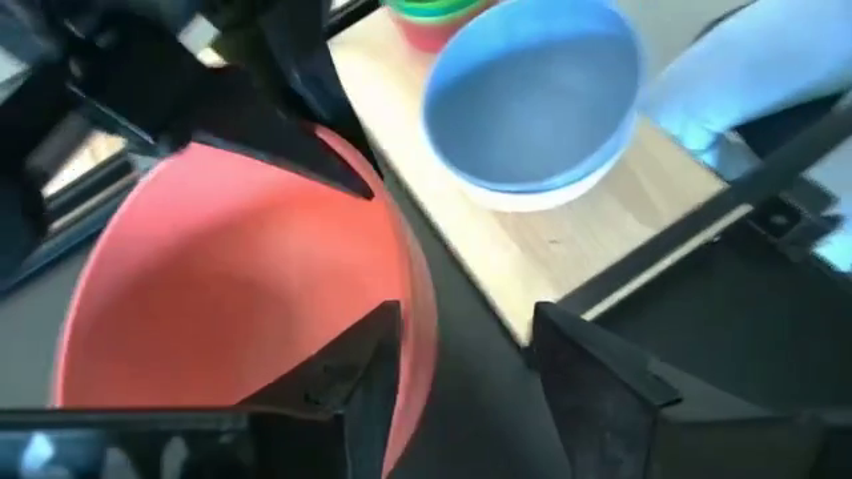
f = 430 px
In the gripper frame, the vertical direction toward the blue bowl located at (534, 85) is up.
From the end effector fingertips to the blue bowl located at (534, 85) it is 26.7 centimeters.
